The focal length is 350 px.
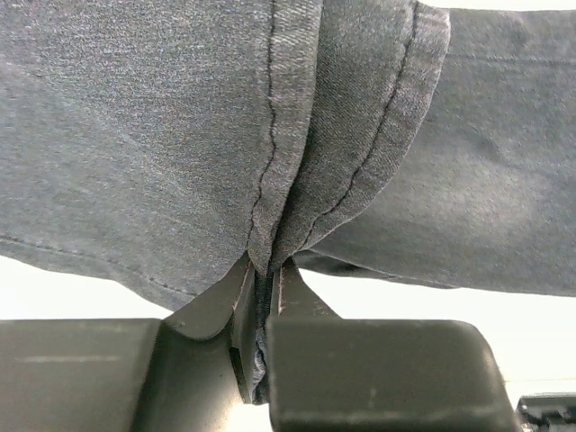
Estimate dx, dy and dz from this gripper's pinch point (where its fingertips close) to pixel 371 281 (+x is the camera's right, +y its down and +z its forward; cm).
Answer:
(8.3, 3.6, 15.4)

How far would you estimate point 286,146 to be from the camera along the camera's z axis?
0.407ft

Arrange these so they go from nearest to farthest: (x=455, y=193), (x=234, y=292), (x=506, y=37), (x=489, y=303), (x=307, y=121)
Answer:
(x=234, y=292) → (x=307, y=121) → (x=506, y=37) → (x=455, y=193) → (x=489, y=303)

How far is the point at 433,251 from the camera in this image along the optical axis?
0.247m

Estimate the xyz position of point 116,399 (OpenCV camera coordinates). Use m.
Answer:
(-0.014, 0.015, 0.030)

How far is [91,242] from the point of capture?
0.228 m

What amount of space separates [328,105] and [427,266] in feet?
0.576

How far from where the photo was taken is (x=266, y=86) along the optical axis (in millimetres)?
117

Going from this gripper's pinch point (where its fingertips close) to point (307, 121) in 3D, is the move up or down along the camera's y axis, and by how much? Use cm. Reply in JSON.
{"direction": "up", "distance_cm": 5.0}

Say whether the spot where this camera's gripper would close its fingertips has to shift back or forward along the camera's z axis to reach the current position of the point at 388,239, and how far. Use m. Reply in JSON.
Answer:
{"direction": "forward", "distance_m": 0.100}

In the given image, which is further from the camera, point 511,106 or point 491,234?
point 491,234

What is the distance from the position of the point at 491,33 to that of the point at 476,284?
0.163m

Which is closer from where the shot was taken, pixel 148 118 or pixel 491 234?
pixel 148 118

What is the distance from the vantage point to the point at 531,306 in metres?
0.310

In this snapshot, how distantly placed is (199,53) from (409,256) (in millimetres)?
194

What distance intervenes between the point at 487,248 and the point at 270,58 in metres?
0.209

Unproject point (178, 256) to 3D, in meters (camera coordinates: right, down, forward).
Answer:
(-0.061, 0.022, 0.211)

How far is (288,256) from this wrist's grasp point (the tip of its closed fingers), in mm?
21

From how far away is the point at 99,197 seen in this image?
203 millimetres

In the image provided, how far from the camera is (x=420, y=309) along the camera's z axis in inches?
12.47

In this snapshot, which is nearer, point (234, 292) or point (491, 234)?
point (234, 292)

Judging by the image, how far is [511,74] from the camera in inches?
7.78

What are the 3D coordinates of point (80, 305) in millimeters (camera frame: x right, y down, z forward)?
(-191, 82, 334)

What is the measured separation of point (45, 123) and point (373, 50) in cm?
16.4

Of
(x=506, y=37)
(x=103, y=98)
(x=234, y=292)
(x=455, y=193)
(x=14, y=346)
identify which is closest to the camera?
(x=14, y=346)

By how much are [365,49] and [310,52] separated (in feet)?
0.058

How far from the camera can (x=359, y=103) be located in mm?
116
